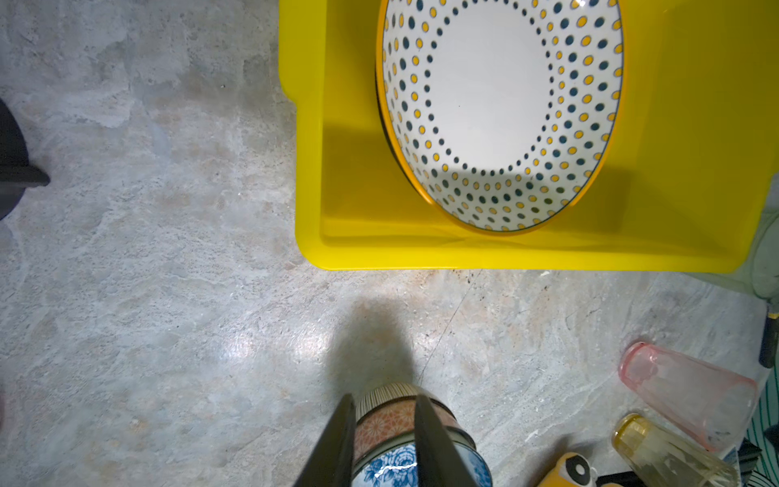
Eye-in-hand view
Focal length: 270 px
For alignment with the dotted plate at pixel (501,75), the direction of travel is right.
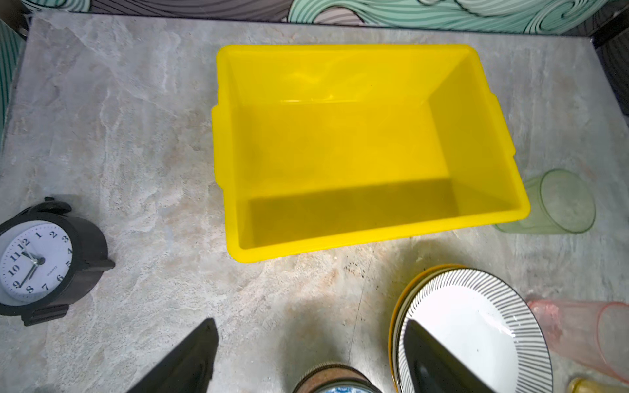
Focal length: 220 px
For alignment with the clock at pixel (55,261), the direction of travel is left.
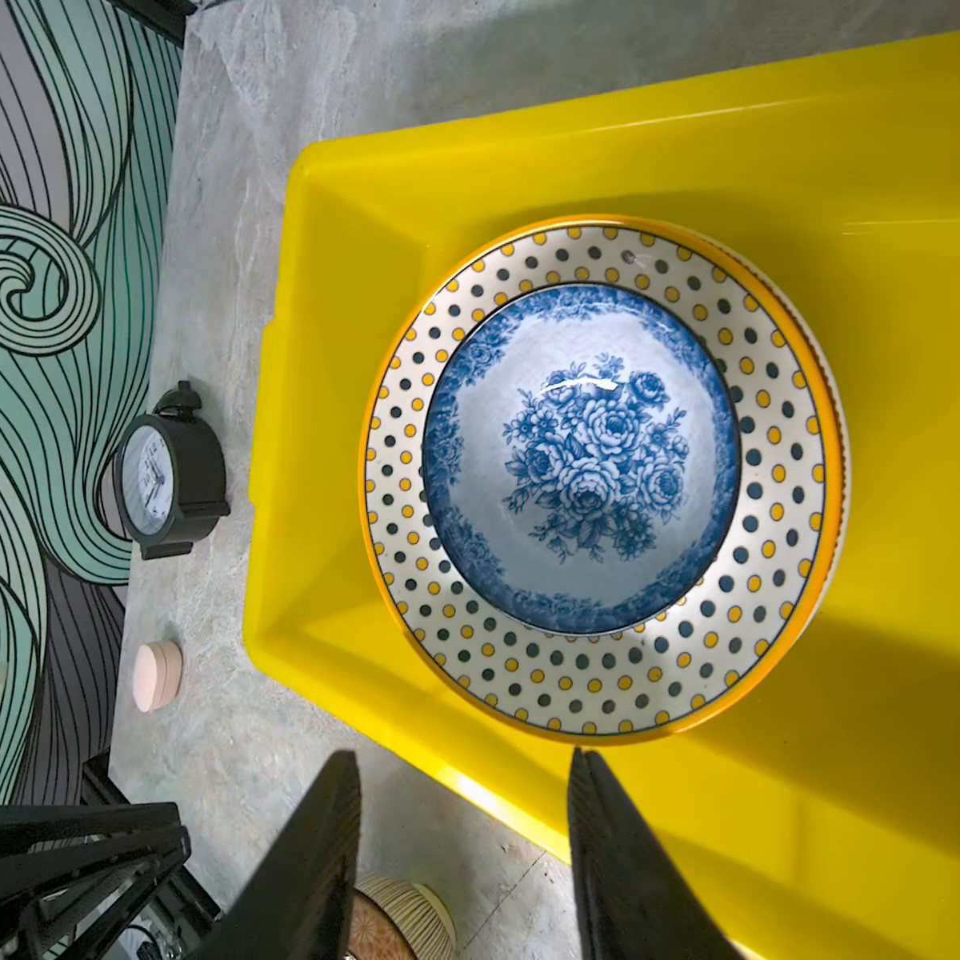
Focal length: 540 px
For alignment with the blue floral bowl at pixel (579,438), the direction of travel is right.
